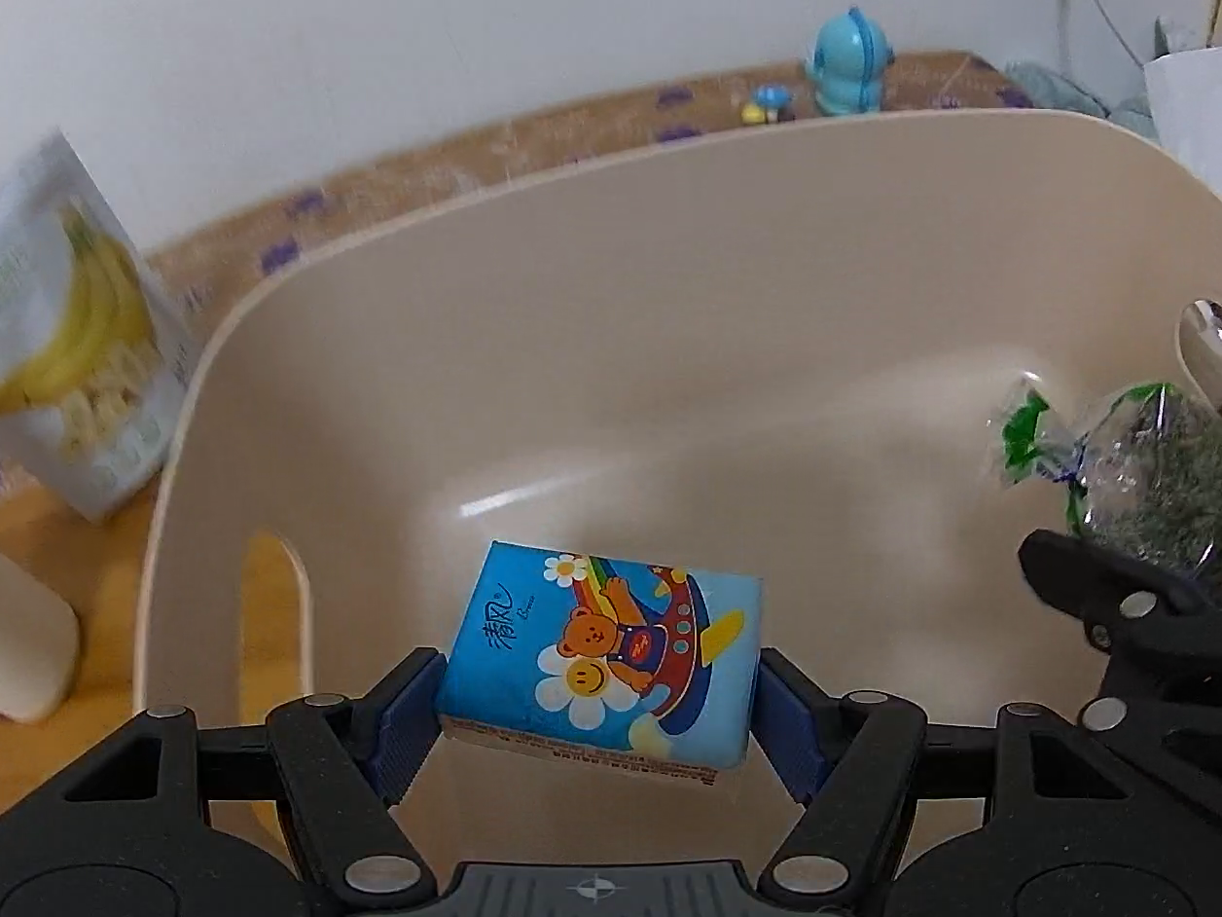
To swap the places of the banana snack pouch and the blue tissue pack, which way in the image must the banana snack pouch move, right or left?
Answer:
Right
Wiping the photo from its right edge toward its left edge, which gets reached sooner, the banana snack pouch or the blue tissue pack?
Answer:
The blue tissue pack
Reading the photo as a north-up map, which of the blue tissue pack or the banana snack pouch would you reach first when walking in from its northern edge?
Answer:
The banana snack pouch
